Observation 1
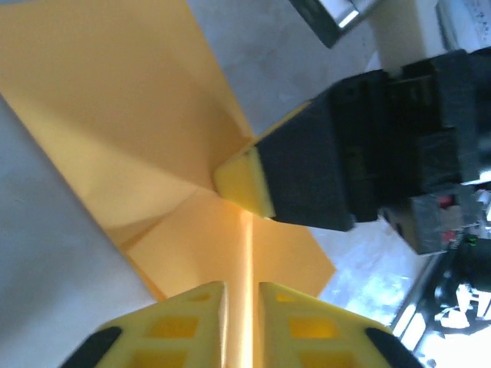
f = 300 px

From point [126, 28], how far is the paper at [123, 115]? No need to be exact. It comes to 4 cm.
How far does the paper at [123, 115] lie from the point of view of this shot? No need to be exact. Depth: 13 cm.
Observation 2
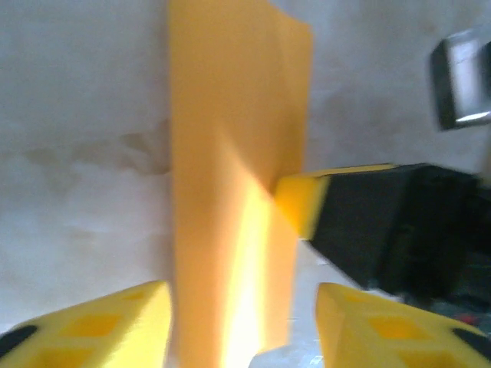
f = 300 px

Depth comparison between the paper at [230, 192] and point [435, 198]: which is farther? That's the paper at [230, 192].
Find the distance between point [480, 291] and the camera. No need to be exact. The camera is 10 cm from point [480, 291].
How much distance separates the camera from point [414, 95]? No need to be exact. Approximately 23 cm.
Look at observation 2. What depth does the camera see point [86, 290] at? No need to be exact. Estimated at 13 cm.
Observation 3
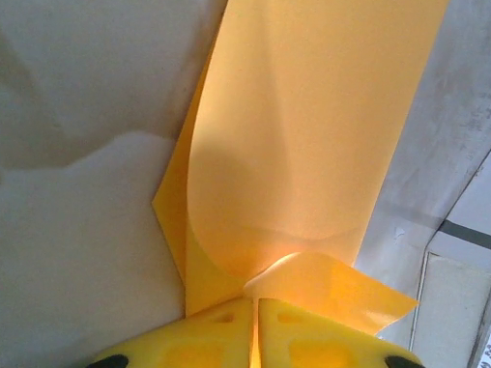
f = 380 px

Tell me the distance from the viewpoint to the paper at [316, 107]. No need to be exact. It's about 9 cm away.
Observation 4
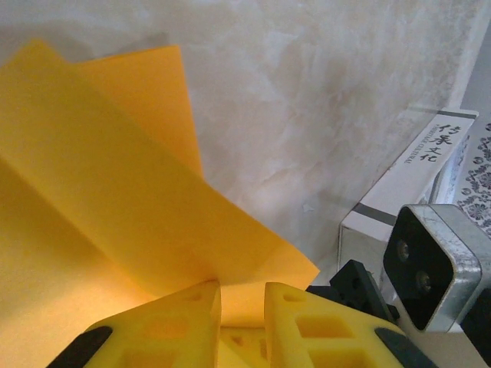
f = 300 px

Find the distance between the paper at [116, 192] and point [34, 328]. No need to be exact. roughly 5 cm
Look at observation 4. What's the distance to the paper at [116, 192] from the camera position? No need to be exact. Maybe 8 cm.
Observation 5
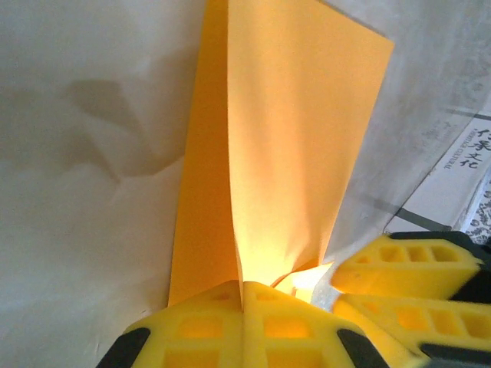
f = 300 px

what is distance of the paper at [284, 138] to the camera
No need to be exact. About 10 cm.
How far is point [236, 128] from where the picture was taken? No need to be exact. It's roughly 8 cm from the lens.
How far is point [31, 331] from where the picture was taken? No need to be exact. It's roughly 6 cm from the lens.
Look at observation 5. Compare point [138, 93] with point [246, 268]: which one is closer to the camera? I'd say point [138, 93].
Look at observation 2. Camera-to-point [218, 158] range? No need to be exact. Point [218, 158] sits about 16 cm away.
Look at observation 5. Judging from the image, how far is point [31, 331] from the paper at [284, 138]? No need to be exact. About 8 cm apart.
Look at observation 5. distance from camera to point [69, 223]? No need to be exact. Point [69, 223] sits about 6 cm away.
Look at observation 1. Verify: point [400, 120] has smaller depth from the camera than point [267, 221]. yes
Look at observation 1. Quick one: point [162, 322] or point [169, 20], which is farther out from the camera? I think point [169, 20].
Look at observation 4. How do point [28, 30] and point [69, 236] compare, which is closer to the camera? The closer one is point [28, 30].
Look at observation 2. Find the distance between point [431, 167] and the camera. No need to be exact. About 13 cm from the camera.
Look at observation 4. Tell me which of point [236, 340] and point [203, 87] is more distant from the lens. Point [236, 340], by depth.
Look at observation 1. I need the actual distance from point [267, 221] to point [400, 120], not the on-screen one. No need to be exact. That's roughly 9 cm.
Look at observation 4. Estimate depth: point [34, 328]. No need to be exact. It's roughly 9 cm from the lens.
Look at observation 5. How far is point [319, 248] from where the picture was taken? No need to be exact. That's 16 cm.
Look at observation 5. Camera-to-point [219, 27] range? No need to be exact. I'd estimate 7 cm.
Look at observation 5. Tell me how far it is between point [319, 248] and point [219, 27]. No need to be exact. Around 12 cm, point to point.
